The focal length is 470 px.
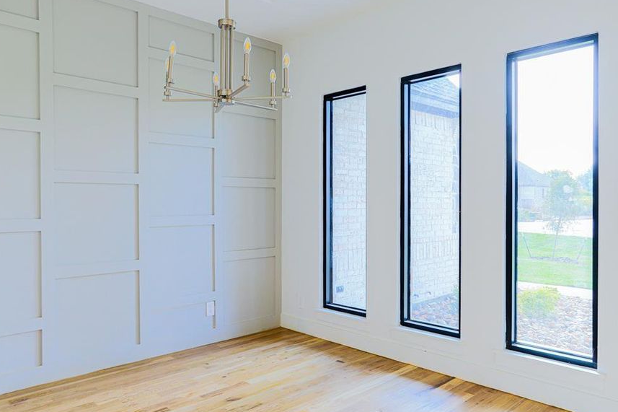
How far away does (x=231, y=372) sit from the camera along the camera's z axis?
3490mm

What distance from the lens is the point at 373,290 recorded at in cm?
390

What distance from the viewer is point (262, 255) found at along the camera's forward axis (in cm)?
460

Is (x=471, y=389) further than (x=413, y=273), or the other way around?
(x=413, y=273)

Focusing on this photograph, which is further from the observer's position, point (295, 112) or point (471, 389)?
point (295, 112)

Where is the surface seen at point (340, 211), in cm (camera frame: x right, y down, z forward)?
(29, 5, 433)

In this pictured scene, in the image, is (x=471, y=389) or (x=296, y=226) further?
(x=296, y=226)

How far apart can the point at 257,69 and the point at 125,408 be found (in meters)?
3.10

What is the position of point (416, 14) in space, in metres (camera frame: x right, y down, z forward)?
(0.82, -1.46, 3.59)

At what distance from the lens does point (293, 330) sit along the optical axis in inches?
181

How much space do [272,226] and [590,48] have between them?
301cm

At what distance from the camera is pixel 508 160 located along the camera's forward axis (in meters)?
3.11

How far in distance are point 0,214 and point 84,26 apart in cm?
146

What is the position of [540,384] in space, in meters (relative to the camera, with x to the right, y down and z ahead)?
(1.44, 1.11, 2.92)

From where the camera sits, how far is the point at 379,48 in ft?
12.6

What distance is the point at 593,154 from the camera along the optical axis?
2.77 metres

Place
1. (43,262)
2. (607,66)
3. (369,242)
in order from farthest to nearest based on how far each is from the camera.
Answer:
1. (369,242)
2. (43,262)
3. (607,66)

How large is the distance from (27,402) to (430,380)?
2628 millimetres

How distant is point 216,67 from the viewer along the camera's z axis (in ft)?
13.8

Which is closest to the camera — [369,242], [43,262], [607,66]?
[607,66]

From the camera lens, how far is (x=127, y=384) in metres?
3.26

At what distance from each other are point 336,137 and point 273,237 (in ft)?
3.86

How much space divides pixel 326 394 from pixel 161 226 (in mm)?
1861
